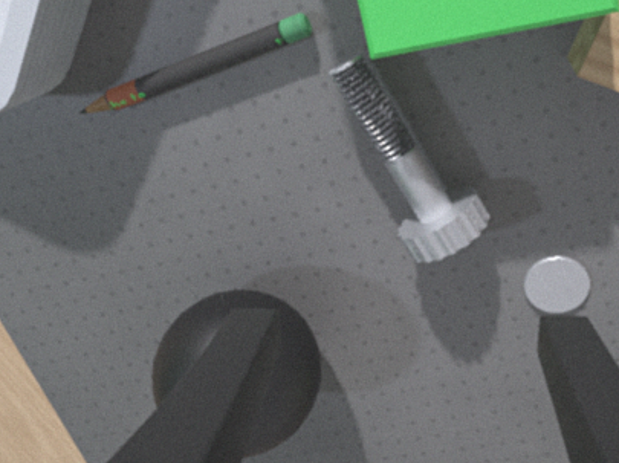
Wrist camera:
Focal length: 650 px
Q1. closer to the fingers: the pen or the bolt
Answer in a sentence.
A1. Relative to the fingertips, the closer of the pen and the bolt is the bolt.

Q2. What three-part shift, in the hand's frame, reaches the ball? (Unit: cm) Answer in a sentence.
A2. For the tool tip to get to the ball, move it 3.9 cm left, 6.8 cm down and 9.1 cm forward.

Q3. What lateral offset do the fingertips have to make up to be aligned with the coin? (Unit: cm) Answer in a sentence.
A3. Centering the tool tip on the coin calls for a sideways translation of 5.1 cm right.

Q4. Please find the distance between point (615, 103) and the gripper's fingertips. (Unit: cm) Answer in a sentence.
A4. Right now, point (615, 103) is 13.3 cm from the gripper tips.

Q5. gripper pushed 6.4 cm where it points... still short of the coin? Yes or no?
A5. Yes

